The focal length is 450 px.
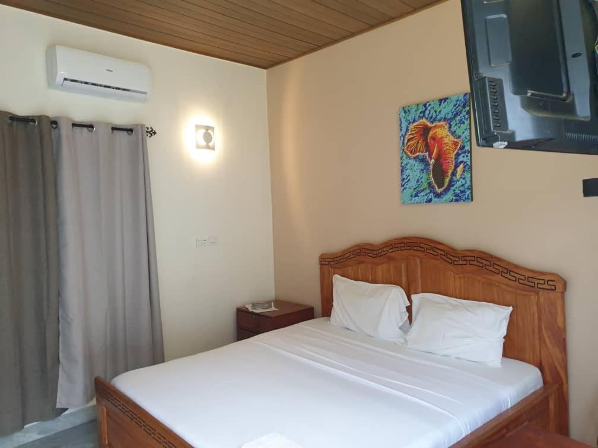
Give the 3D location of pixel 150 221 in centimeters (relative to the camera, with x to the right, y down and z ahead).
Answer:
(-106, -2, 318)

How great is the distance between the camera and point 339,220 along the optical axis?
350 centimetres

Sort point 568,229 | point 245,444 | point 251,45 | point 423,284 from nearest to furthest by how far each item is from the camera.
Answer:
1. point 245,444
2. point 568,229
3. point 423,284
4. point 251,45

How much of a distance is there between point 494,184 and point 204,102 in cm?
231

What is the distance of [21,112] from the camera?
275 centimetres

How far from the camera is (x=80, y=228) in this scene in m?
2.90

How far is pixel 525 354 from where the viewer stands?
7.87ft

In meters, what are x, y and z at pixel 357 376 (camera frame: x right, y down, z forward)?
(0.29, 0.76, 2.22)

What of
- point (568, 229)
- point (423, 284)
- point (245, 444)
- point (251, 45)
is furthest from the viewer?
point (251, 45)

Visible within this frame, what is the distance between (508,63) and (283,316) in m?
2.84

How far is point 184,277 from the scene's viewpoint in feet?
11.5

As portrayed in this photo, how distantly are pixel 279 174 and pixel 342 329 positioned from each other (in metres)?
1.57

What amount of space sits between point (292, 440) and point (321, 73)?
9.08 feet

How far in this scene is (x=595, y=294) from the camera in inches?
87.1

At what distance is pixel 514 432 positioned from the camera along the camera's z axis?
1769 mm

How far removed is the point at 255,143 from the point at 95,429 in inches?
99.2

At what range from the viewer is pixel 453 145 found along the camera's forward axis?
8.93ft

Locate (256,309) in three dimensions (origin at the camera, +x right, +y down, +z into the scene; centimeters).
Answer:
(-35, 70, 364)

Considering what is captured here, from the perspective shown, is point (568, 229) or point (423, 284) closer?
point (568, 229)

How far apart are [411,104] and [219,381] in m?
2.08

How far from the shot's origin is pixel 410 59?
294 centimetres

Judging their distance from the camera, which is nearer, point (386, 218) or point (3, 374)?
point (3, 374)

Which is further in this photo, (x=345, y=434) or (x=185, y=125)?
(x=185, y=125)
